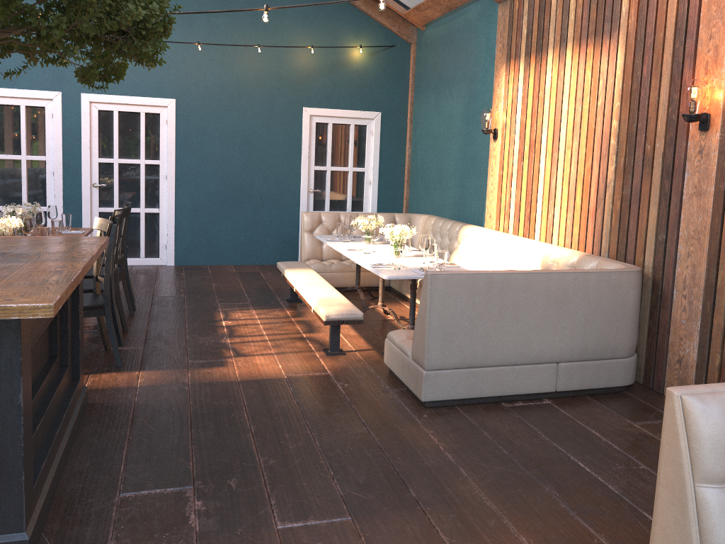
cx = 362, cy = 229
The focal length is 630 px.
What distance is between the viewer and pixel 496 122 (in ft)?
21.6

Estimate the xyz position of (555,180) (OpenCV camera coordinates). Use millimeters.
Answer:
(1704, -430, 5533)

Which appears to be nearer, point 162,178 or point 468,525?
point 468,525

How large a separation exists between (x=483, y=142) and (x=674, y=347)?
3.35 m

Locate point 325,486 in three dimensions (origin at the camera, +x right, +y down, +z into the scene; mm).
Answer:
(-174, 1198, 2926)

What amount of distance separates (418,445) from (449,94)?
17.6 feet

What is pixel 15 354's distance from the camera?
2.21 metres

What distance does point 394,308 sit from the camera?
6507 mm

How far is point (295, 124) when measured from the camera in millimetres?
8688

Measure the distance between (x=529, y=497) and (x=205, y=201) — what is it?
6.48 m

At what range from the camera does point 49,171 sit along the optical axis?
7.92m

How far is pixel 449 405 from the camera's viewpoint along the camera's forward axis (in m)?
3.94

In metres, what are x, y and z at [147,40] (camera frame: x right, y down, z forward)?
(-1.10, -0.97, 3.20)

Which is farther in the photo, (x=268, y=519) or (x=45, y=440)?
(x=45, y=440)

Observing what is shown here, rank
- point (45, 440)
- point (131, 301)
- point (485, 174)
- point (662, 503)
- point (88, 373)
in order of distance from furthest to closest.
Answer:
1. point (485, 174)
2. point (131, 301)
3. point (88, 373)
4. point (45, 440)
5. point (662, 503)

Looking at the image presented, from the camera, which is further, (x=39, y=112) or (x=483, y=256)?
(x=39, y=112)

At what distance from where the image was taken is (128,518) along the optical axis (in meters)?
2.60

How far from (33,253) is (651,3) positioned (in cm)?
426

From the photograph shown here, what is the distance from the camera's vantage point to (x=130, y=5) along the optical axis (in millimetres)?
2889

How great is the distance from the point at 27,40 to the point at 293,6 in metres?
1.61

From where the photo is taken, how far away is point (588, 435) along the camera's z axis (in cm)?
359

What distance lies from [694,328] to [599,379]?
2.25ft

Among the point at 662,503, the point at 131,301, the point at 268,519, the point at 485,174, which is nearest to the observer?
the point at 662,503
